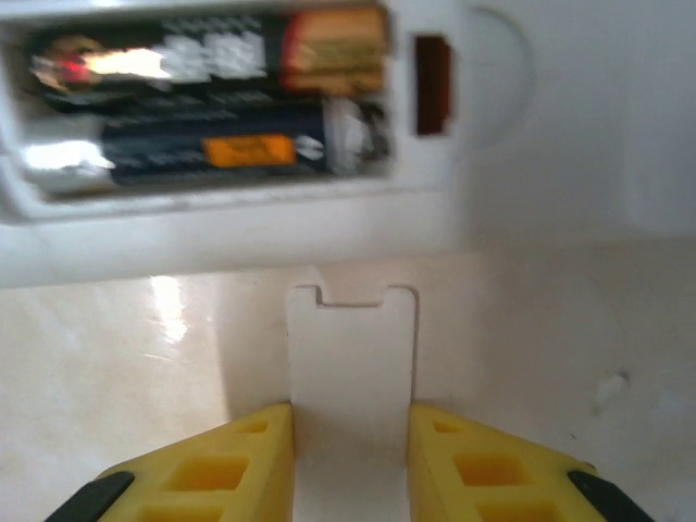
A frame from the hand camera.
The longest measurement of the batteries is around 0.05 meters.
Checking the thin white battery cover against the batteries, the one with less depth is the batteries.
In the real scene, the batteries near [218, 150] and the thin white battery cover near [351, 337] are separated by 0.05 meters, point to point.
